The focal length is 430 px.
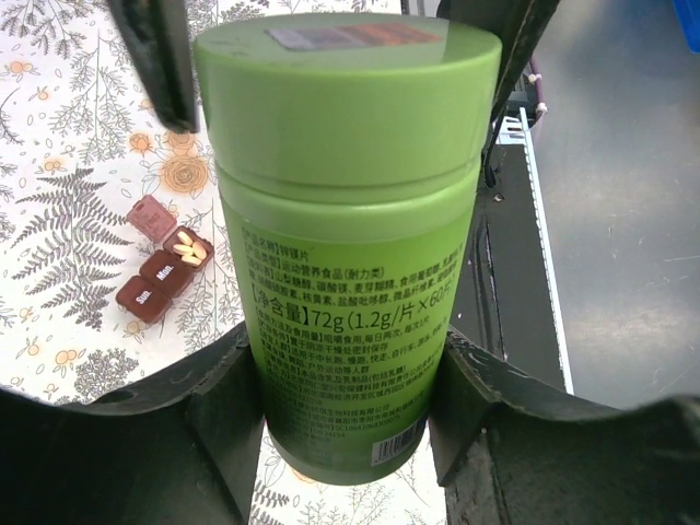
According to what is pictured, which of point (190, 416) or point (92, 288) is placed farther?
point (92, 288)

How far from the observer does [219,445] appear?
0.287ft

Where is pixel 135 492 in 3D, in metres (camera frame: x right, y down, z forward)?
(-0.030, 0.032, 0.059)

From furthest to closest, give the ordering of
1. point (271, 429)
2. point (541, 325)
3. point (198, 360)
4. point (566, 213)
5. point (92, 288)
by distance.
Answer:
point (566, 213), point (541, 325), point (92, 288), point (271, 429), point (198, 360)

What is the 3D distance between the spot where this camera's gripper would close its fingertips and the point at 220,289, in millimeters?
269

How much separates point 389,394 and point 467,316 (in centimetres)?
34.0

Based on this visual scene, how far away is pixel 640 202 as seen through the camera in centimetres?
47.9

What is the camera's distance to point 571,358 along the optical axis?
41.7 centimetres

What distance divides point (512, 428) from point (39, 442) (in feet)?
0.200

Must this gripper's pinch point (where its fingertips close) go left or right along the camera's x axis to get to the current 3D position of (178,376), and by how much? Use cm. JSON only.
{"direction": "left", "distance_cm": 3.4}

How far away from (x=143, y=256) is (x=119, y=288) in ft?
0.114

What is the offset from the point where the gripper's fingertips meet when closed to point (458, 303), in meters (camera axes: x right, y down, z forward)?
(0.107, 0.017, 0.270)

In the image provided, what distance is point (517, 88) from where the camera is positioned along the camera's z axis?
19.53 inches

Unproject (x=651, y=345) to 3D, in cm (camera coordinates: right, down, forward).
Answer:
(30.7, 8.1, 43.3)

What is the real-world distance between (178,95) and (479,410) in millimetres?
79

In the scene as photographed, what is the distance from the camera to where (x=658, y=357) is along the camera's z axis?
43.0 centimetres

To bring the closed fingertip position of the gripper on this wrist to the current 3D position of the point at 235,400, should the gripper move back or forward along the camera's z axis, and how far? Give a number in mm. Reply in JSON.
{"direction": "back", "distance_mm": 50}

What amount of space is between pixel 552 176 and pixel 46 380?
20.90 inches

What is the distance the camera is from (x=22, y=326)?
359mm

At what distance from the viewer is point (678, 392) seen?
1.386ft

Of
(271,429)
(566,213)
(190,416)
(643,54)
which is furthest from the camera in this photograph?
(643,54)

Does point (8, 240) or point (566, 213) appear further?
point (566, 213)

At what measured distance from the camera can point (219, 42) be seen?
64 millimetres

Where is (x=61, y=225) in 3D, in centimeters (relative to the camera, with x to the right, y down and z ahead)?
(-26.6, -3.7, 38.7)

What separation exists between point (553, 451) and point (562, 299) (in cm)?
42.7

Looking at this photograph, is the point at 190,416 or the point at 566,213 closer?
the point at 190,416

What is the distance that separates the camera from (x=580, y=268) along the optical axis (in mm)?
446
